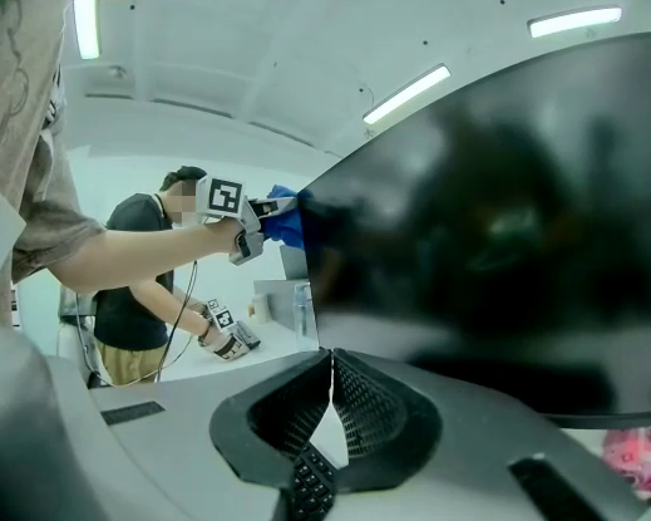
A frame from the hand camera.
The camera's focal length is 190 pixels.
(1) Along the viewing direction, how far away is point (x=277, y=101) in cm? Round it.
Solution: 218
(2) Along the viewing direction, how far away is point (x=291, y=157) in cm? Round it.
Solution: 272
(3) Along the viewing direction, how far away is point (x=504, y=204) in cm? Round it.
Solution: 12
(4) Along the viewing direction, how far away is point (x=442, y=111) in cm? Round it.
Solution: 15
(5) Along the viewing direction, how far away is point (x=445, y=188) in cm? Round it.
Solution: 16
(6) Along the viewing direction, how far away is point (x=312, y=161) in cm? Round it.
Solution: 297
(7) Camera distance of point (x=227, y=160) in cm? Round it.
Solution: 210
